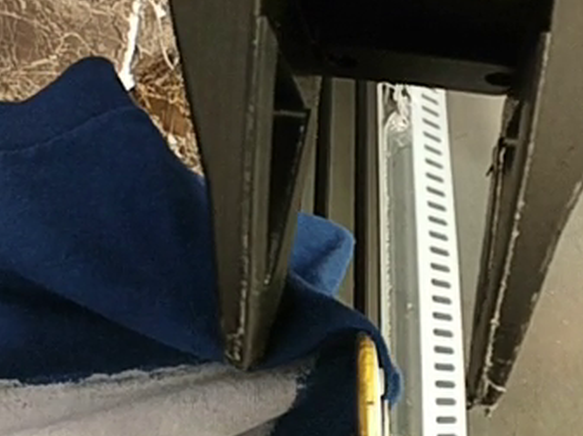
| depth margin the spot at (428, 310) over the spot at (180, 149) | 0.062 meters |
| the spot at (279, 4) observed depth | 0.107 meters |
| nearer the camera, the spot at (506, 35) or the spot at (320, 198) | the spot at (506, 35) |
| the spot at (369, 120) distance to camera | 0.384 meters |
| the spot at (369, 120) → the spot at (428, 310) length | 0.129 meters |
